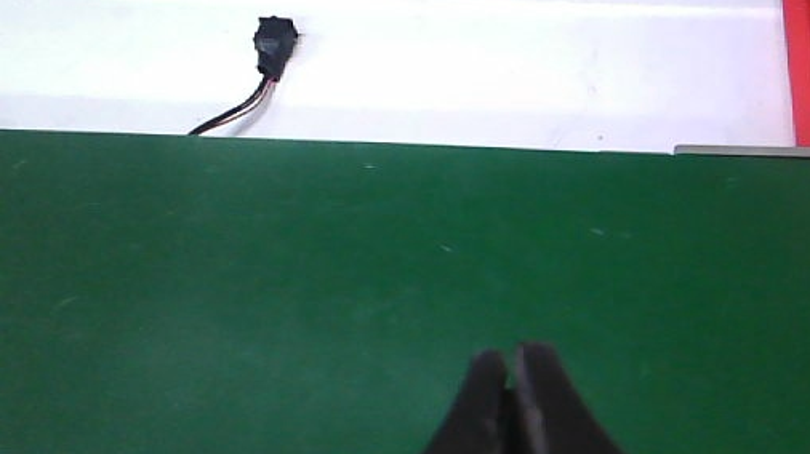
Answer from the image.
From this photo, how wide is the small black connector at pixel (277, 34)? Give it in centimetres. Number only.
2.2
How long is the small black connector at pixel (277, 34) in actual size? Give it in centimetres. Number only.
3.8
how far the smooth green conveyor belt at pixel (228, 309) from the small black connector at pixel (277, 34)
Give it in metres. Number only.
0.212
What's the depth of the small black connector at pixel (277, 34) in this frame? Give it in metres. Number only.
0.471
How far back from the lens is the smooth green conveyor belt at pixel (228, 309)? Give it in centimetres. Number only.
31.5
